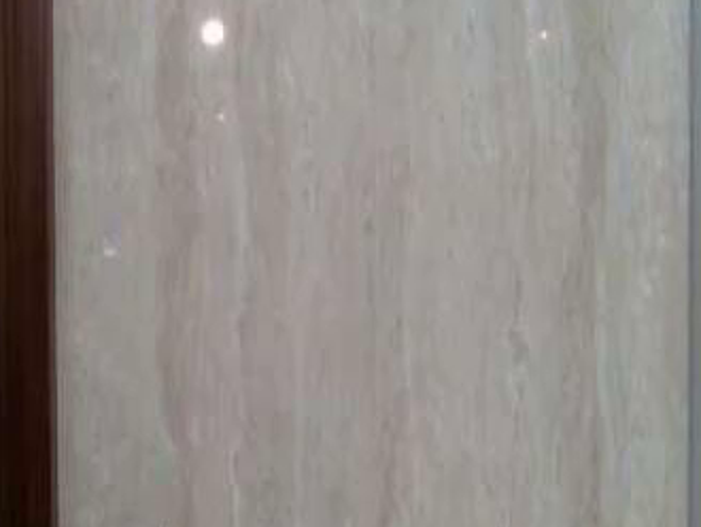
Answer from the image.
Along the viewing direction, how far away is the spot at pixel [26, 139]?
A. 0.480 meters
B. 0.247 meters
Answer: A.
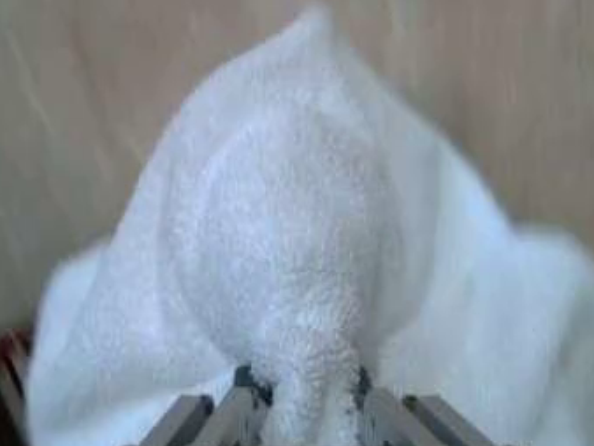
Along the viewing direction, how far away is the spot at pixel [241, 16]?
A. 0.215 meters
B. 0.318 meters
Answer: B.
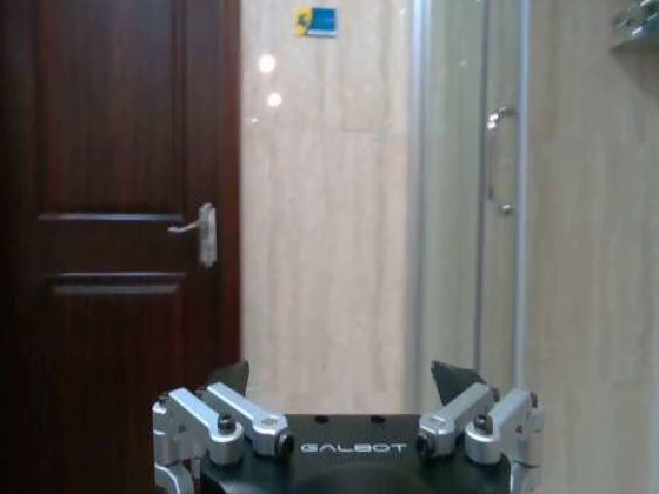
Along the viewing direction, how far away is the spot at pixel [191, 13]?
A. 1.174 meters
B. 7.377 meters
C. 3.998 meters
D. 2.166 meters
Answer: A.
